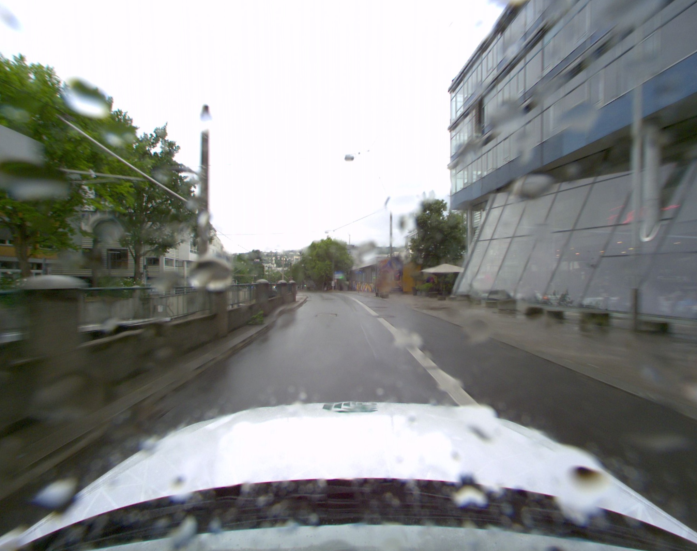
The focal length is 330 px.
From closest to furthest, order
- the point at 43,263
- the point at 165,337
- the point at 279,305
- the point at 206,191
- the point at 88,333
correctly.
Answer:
1. the point at 88,333
2. the point at 165,337
3. the point at 206,191
4. the point at 279,305
5. the point at 43,263

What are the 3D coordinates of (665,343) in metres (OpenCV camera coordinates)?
(6.89, 1.46, 7.23)

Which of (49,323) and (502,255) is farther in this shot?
(502,255)

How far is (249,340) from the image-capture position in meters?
8.38

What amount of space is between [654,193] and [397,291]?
90.0ft

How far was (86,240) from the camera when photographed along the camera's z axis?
4721 cm

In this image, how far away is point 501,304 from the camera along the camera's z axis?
51.3ft

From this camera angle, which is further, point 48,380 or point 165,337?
point 165,337

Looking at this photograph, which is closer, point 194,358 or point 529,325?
point 194,358

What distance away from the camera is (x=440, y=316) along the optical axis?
41.5 ft

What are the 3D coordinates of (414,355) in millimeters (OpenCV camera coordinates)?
(1301, 1538, 6473)

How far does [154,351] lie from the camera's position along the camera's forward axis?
17.3 ft

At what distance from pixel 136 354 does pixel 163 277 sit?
52521 millimetres

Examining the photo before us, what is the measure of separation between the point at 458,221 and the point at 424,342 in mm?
32227

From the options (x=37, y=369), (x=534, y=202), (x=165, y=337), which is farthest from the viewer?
(x=534, y=202)

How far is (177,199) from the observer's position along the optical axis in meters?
7.62

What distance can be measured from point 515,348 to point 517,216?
633 inches

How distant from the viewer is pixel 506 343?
736cm

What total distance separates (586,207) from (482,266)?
7.22m

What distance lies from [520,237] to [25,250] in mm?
35109

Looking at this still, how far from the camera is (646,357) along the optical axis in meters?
5.94

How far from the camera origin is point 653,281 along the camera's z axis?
41.8 feet

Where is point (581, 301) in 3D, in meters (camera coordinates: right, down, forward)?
(10.21, 1.14, 14.55)
